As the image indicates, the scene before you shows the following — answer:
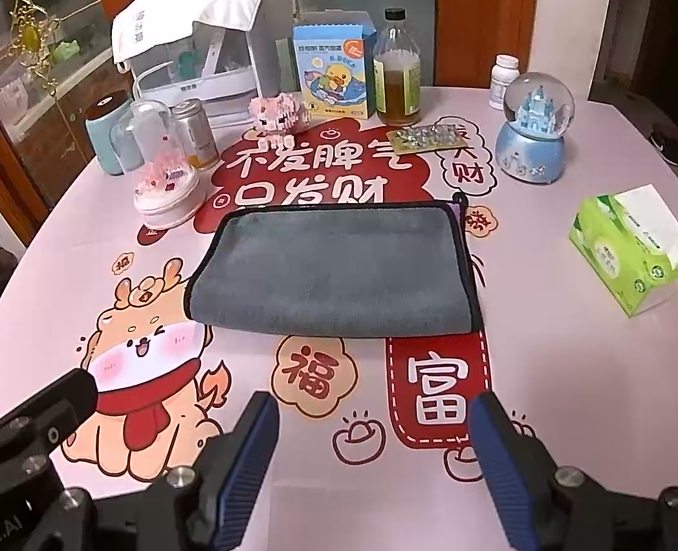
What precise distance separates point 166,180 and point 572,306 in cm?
53.2

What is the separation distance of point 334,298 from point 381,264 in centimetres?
6.6

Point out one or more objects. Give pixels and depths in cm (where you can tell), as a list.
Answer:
- snow globe [534,129]: 45.7 cm
- domed ornament [165,174]: 49.6 cm
- green tissue box [634,252]: 32.5 cm
- teal canister [107,132]
- oil bottle [396,68]: 53.9 cm
- white pill bottle [503,81]

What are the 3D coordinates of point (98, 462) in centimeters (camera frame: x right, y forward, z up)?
(-25.0, 31.6, -18.3)

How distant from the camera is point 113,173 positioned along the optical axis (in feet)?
2.128

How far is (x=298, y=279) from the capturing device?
1.373 feet

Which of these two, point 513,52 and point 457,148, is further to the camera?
point 513,52

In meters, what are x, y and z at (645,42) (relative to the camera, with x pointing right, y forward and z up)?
(2.389, 2.034, 1.947)

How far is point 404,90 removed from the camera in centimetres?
56.4

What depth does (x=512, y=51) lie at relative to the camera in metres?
0.639

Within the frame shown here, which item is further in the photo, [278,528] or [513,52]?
[513,52]

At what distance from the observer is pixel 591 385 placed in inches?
12.21

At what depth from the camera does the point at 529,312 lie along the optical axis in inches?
14.60

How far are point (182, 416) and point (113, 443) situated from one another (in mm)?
87

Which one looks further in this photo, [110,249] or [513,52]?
[513,52]

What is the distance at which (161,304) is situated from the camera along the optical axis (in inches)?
17.08

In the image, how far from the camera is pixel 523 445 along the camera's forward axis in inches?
3.40

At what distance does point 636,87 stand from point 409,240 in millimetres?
3399
